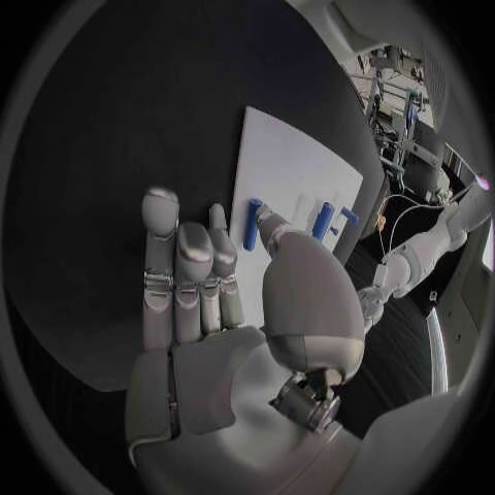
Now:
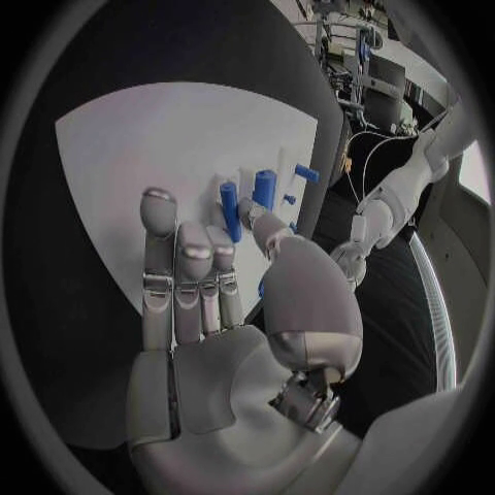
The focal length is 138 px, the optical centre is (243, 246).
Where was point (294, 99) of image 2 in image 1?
[350, 157]
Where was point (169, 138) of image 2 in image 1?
[289, 159]
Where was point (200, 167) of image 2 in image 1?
[296, 184]
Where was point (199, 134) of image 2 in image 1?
[301, 164]
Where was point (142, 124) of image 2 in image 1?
[281, 143]
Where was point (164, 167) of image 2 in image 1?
[282, 173]
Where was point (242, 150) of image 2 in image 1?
[317, 183]
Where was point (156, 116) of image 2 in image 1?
[287, 142]
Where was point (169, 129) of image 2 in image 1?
[290, 154]
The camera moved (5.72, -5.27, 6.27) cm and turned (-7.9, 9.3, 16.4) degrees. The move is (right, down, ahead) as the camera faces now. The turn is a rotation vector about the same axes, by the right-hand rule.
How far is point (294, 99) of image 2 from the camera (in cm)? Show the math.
Match in image 1: (350, 157)
Lens distortion: too large to triangulate
Estimated depth ~ 16.2 cm
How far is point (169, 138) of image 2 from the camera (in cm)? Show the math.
Match in image 1: (289, 159)
Lens distortion: too large to triangulate
Estimated depth ~ 8.1 cm
